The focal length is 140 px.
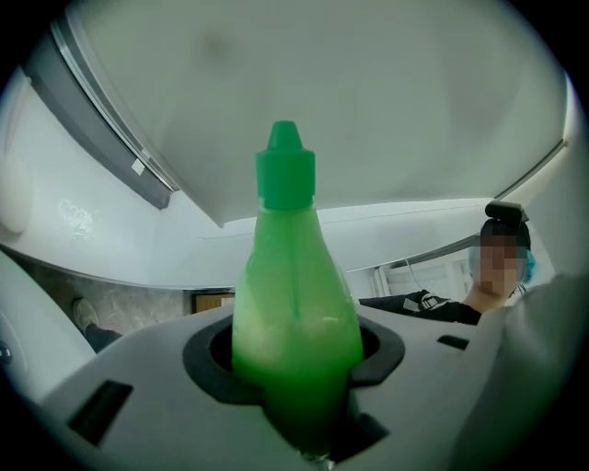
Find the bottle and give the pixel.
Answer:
(295, 313)

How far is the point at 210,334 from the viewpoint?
55 mm

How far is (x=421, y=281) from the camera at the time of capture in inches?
20.11

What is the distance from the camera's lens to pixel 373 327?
60 millimetres

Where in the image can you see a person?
(497, 268)
